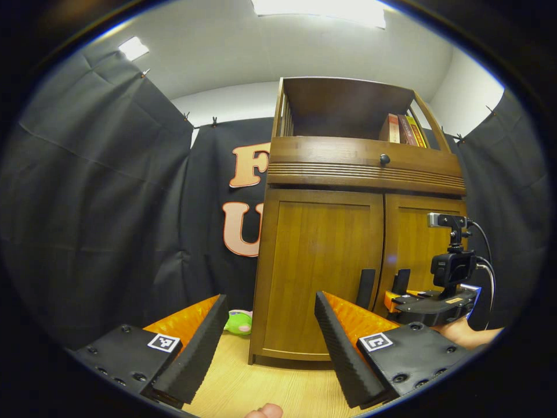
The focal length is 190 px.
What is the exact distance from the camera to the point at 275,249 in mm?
414

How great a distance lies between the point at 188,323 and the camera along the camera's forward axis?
0.283ft

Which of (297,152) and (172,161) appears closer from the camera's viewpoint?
(297,152)

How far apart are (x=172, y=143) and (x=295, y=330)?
123.4cm

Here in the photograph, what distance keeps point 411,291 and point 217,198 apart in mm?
1046

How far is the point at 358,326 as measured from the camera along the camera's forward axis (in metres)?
0.085

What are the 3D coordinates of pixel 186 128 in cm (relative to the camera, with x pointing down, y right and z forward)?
(-68.3, -66.7, 112.6)

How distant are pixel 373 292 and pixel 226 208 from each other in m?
0.872

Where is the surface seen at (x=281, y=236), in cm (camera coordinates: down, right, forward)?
(7.1, 0.6, 41.9)

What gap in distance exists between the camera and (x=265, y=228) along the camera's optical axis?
426mm

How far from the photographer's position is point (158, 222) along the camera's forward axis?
828 millimetres

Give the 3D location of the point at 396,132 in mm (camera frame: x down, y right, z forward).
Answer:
(-344, 470, 567)

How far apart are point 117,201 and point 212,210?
1.893ft

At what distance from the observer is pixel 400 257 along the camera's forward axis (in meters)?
0.364

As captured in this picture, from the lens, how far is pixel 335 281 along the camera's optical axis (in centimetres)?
37.9

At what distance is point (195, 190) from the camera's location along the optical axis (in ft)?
3.449

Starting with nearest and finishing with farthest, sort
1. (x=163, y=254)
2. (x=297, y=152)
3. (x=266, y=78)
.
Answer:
(x=297, y=152) → (x=163, y=254) → (x=266, y=78)

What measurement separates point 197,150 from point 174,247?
754 mm

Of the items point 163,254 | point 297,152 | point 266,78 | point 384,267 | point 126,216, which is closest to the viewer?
point 384,267

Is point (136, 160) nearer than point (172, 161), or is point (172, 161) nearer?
point (136, 160)

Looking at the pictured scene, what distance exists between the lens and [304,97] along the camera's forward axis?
0.728 metres

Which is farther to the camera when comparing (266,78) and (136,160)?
(266,78)

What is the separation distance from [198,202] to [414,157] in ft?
3.564
